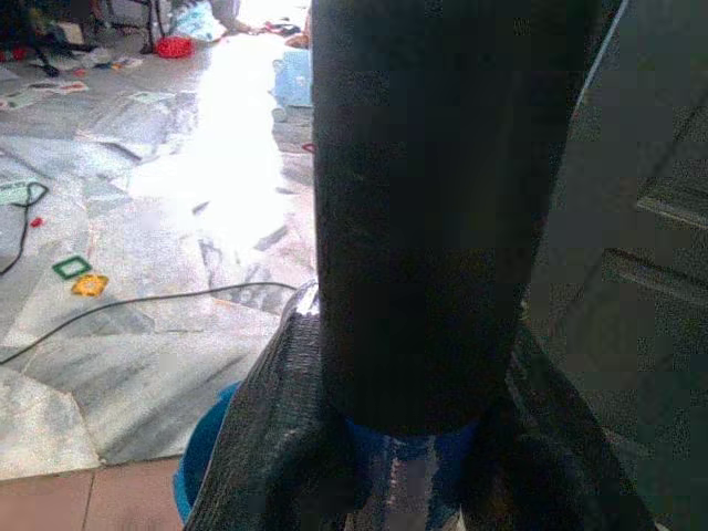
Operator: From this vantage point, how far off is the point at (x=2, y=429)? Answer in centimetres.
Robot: approximately 81.8 centimetres
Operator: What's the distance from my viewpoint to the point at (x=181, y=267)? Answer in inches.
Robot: approximately 47.6 inches
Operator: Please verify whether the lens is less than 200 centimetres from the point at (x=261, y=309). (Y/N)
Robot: Y
